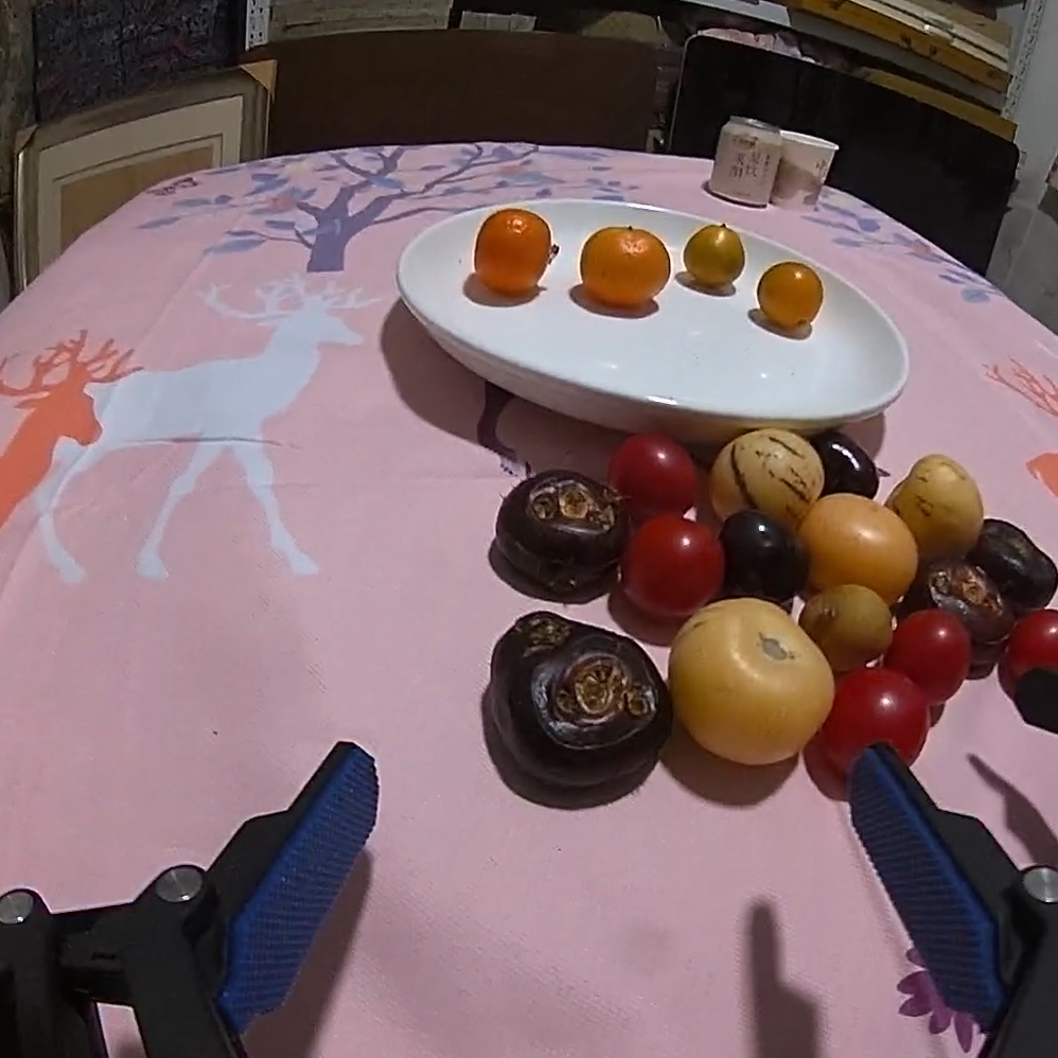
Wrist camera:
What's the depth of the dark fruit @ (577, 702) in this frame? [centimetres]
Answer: around 14.9cm
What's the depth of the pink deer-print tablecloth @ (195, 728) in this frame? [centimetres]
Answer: around 14.2cm
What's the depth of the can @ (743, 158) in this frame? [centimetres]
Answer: around 54.8cm
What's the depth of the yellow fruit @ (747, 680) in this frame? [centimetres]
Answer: around 15.0cm
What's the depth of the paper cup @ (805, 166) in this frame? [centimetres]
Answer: around 56.8cm
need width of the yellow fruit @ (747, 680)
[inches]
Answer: around 1.7in
